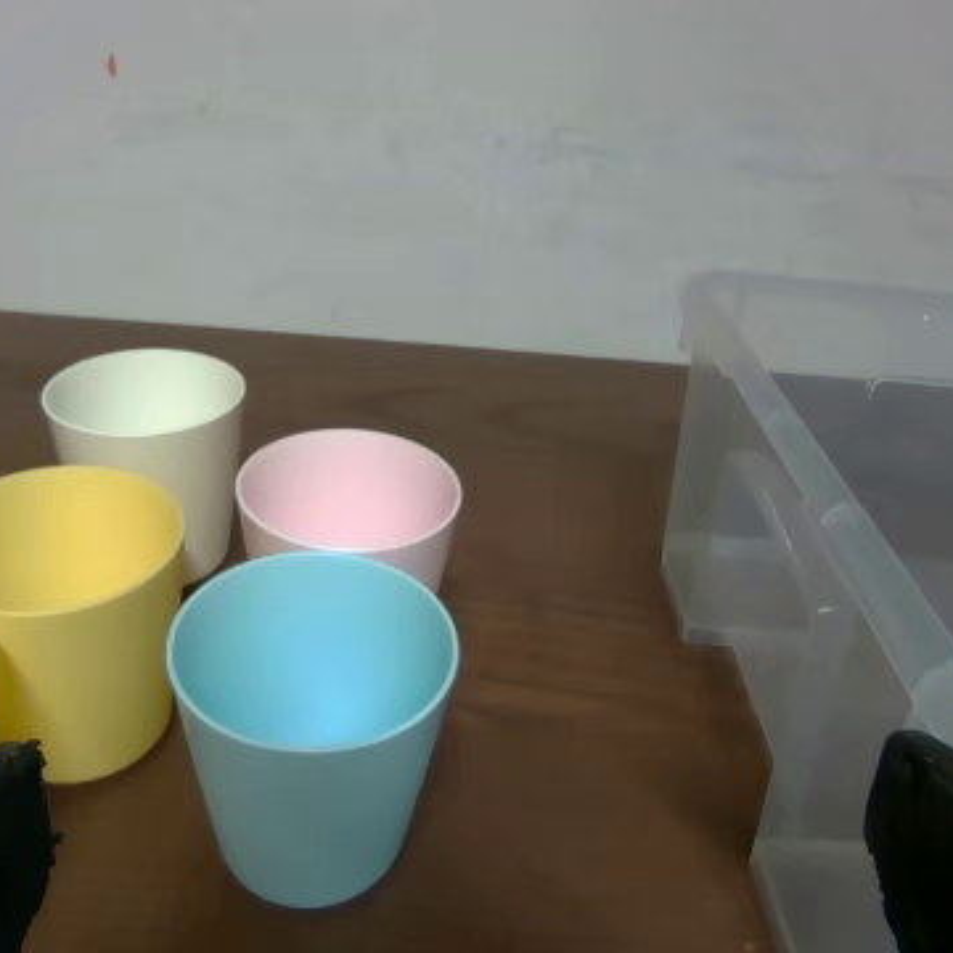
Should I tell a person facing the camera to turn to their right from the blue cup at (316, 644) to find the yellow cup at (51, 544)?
yes
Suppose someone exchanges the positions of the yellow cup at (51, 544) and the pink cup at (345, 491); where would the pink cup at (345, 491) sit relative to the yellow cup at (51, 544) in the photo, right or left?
left
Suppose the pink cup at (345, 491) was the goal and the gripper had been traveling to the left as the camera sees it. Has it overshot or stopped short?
stopped short
